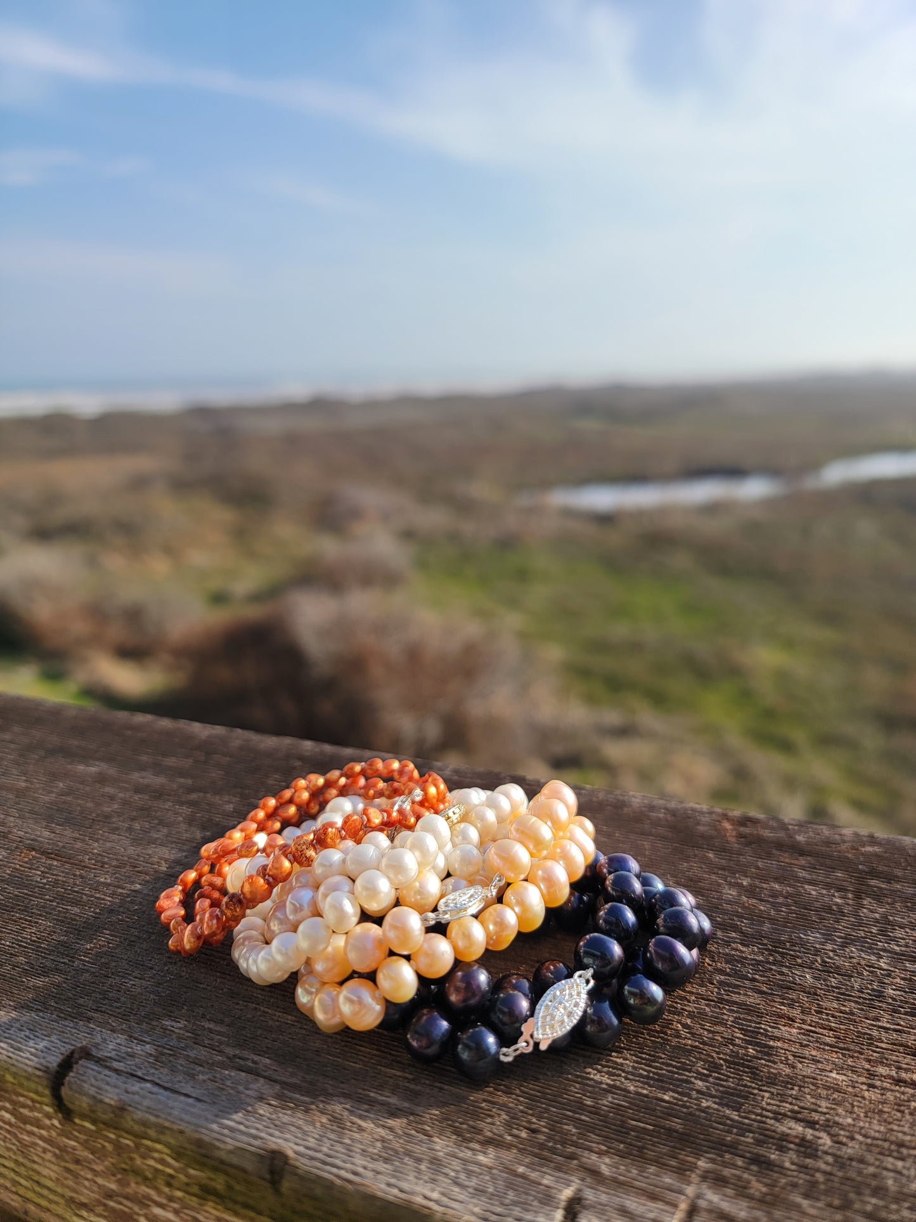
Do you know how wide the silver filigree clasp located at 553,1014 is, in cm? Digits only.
0.6
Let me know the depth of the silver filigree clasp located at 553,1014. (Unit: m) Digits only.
0.157
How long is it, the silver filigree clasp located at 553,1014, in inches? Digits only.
0.7
